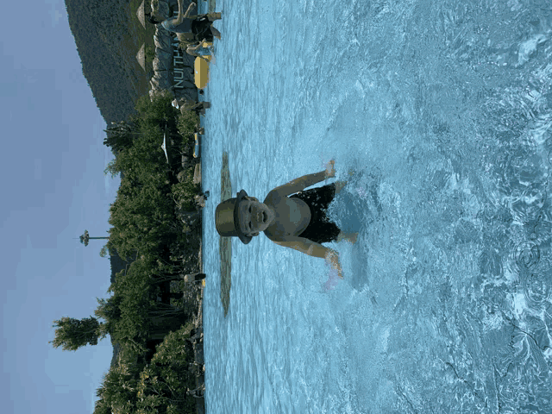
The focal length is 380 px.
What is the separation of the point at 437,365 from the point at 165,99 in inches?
744

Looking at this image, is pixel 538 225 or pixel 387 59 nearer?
pixel 538 225

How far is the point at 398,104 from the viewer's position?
292 cm

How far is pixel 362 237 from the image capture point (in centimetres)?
346

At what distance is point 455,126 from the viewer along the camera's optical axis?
7.49 ft

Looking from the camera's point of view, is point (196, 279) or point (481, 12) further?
point (196, 279)

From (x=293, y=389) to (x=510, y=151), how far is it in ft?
13.2

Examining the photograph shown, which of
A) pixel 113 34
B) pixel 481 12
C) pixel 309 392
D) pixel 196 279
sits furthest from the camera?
pixel 113 34

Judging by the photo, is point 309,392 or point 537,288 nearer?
point 537,288

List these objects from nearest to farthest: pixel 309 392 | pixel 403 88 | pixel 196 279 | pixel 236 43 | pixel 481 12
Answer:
1. pixel 481 12
2. pixel 403 88
3. pixel 309 392
4. pixel 236 43
5. pixel 196 279

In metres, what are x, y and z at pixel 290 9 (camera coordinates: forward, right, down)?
(5.48, 0.20, -2.84)

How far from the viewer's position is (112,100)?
84.2 feet

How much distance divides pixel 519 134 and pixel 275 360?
4.81m

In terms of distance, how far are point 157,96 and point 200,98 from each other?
239 cm

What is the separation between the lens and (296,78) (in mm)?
5352

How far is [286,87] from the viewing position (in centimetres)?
575

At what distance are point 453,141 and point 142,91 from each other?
77.3ft

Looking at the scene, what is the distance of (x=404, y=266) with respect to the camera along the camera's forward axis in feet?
9.09

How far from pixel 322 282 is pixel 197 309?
13.1 m

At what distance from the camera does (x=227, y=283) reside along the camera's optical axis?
9.97m

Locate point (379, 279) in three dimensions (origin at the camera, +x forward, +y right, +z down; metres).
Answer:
(3.09, 0.85, 0.59)

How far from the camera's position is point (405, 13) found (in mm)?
2836

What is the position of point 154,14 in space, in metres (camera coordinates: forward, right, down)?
(18.45, -5.88, -9.35)
